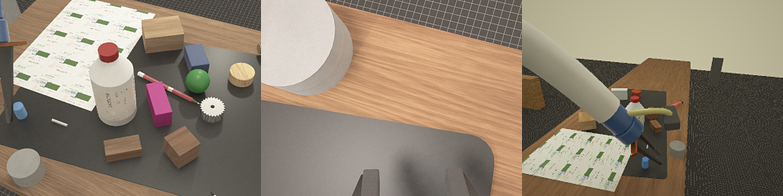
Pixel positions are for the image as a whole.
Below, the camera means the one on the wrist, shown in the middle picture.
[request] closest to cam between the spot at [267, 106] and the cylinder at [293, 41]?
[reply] The cylinder at [293, 41] sits closer.
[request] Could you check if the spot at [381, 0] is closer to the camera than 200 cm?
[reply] Yes
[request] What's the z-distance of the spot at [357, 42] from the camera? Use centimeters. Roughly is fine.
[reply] About 18 cm.
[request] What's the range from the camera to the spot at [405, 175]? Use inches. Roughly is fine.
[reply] 6 in, roughly.
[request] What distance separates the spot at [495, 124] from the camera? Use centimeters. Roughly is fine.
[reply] The camera is 16 cm from the spot at [495, 124].
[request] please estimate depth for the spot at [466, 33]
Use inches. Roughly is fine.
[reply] Close to 39 in.
